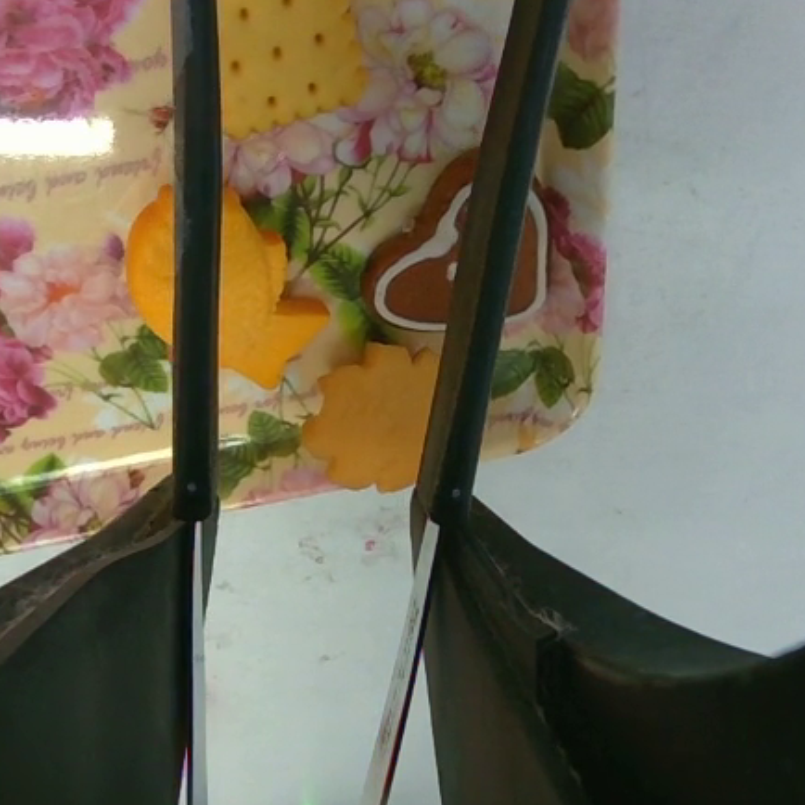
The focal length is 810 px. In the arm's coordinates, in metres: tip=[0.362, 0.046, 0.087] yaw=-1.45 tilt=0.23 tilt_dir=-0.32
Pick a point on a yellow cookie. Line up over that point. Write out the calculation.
Yellow cookie: at (371, 420)
Spot straight below the gripper: (289, 312)
Gap right in the picture ≈ 0.021 m
Gap up in the picture ≈ -0.033 m
Picture right, in the arm's axes = (cos(yaw), sin(yaw)) = (cos(-1.45), sin(-1.45)) = (0.121, -0.993)
Picture up, in the arm's axes = (-sin(yaw), cos(yaw)) = (0.993, 0.121)
Move = gap right * picture right + gap up * picture up = 0.021 * (0.121, -0.993) + (-0.033) * (0.993, 0.121) = (-0.030, -0.025) m
Goal = tip + move = (0.362, 0.046) + (-0.030, -0.025) = (0.332, 0.021) m
Length of the move = sqrt((-0.030)^2 + (-0.025)^2) = 0.039 m
Lined up before moving (within 0.02 m)? 0.039 >= 0.02, so no
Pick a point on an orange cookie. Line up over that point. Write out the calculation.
Orange cookie: at (247, 288)
Spot straight below the gripper: (289, 312)
Gap right in the picture ≈ -0.009 m
Gap up in the picture ≈ 0.011 m
Picture right, in the arm's axes = (cos(yaw), sin(yaw)) = (cos(-1.45), sin(-1.45)) = (0.121, -0.993)
Picture up, in the arm's axes = (-sin(yaw), cos(yaw)) = (0.993, 0.121)
Move = gap right * picture right + gap up * picture up = -0.009 * (0.121, -0.993) + 0.011 * (0.993, 0.121) = (0.010, 0.010) m
Goal = tip + move = (0.362, 0.046) + (0.010, 0.010) = (0.372, 0.056) m
Length of the move = sqrt(0.010^2 + 0.010^2) = 0.014 m
Lined up before moving (within 0.02 m)? 0.014 < 0.02, so yes
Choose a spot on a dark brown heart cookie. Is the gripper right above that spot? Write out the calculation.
Dark brown heart cookie: at (421, 292)
Spot straight below the gripper: (289, 312)
Gap right in the picture ≈ 0.033 m
Gap up in the picture ≈ 0.004 m
Picture right, in the arm's axes = (cos(yaw), sin(yaw)) = (cos(-1.45), sin(-1.45)) = (0.121, -0.993)
Picture up, in the arm's axes = (-sin(yaw), cos(yaw)) = (0.993, 0.121)
Move = gap right * picture right + gap up * picture up = 0.033 * (0.121, -0.993) + 0.004 * (0.993, 0.121) = (0.008, -0.032) m
Goal = tip + move = (0.362, 0.046) + (0.008, -0.032) = (0.370, 0.014) m
Length of the move = sqrt(0.008^2 + (-0.032)^2) = 0.033 m
Lined up (within 0.02 m)? 0.033 >= 0.02, so no
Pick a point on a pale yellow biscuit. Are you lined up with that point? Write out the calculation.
Pale yellow biscuit: at (288, 30)
Spot straight below the gripper: (289, 312)
Gap right in the picture ≈ 0.002 m
Gap up in the picture ≈ 0.065 m
Picture right, in the arm's axes = (cos(yaw), sin(yaw)) = (cos(-1.45), sin(-1.45)) = (0.121, -0.993)
Picture up, in the arm's axes = (-sin(yaw), cos(yaw)) = (0.993, 0.121)
Move = gap right * picture right + gap up * picture up = 0.002 * (0.121, -0.993) + 0.065 * (0.993, 0.121) = (0.065, 0.006) m
Goal = tip + move = (0.362, 0.046) + (0.065, 0.006) = (0.427, 0.052) m
Length of the move = sqrt(0.065^2 + 0.006^2) = 0.065 m
Lined up (within 0.02 m)? 0.065 >= 0.02, so no
